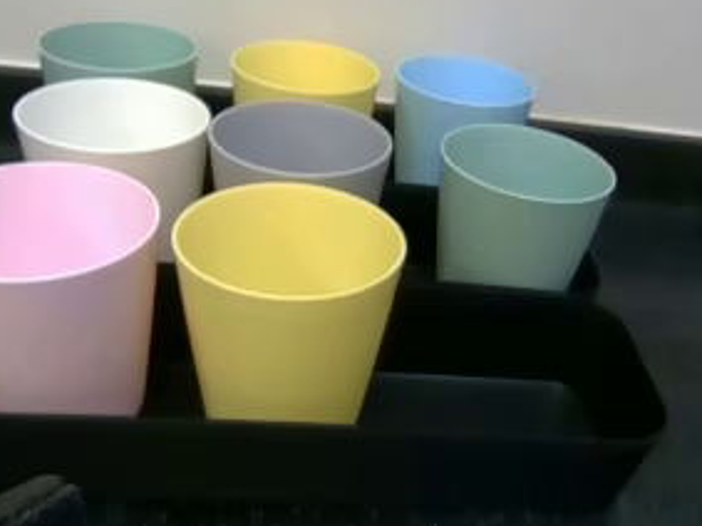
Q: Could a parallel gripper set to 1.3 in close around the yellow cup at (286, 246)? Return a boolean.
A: false
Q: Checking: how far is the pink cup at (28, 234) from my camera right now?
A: 28.6 cm
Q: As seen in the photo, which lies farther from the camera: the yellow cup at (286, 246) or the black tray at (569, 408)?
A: the black tray
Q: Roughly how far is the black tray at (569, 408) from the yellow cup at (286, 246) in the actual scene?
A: 14.5 cm
